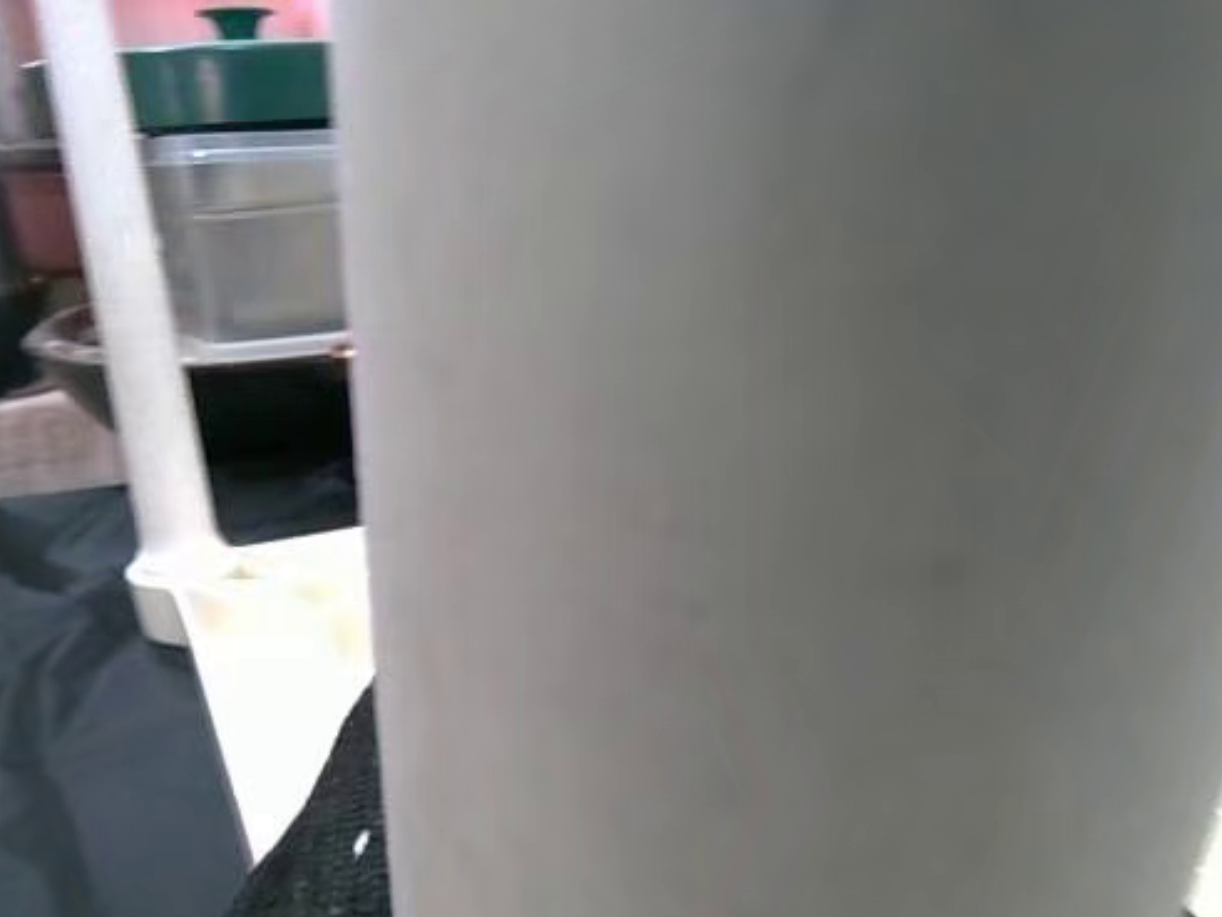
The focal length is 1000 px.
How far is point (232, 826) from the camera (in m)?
0.295
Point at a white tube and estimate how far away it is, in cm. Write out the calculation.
Location: (180, 540)
Edge pixels: (95, 320), (171, 308)
Apparent size = sqrt((171 - 95)**2 + (320 - 308)**2) = 77 px
Actual size ~ 2.6 cm
Depth = focal length * actual size / apparent size = 1000 * 2.6 / 77 = 33.8 cm
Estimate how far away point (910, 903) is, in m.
0.054
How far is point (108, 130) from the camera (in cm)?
32.8
